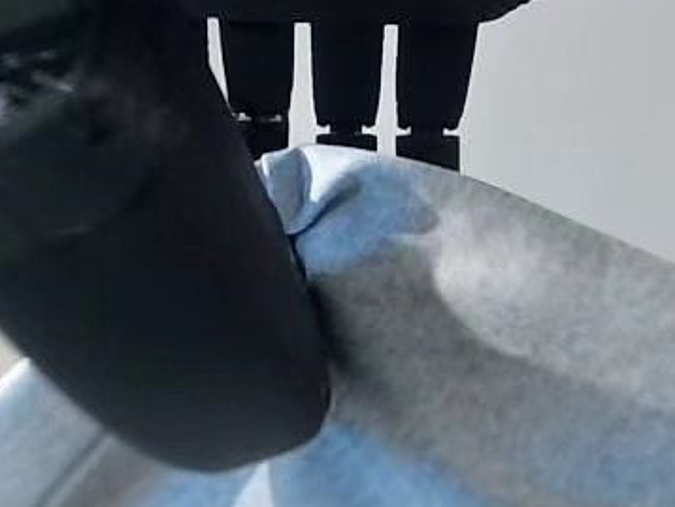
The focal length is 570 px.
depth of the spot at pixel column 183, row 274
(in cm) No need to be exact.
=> About 7 cm from the camera.
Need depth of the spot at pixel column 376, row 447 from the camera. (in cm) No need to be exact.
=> About 9 cm from the camera.
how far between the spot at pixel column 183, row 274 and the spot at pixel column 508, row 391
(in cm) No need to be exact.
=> Straight line: 5 cm.
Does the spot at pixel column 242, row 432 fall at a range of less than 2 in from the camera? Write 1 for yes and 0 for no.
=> 0
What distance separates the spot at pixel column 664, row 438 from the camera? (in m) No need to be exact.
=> Roughly 0.08 m from the viewpoint.
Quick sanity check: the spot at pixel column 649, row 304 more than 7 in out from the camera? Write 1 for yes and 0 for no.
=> 0
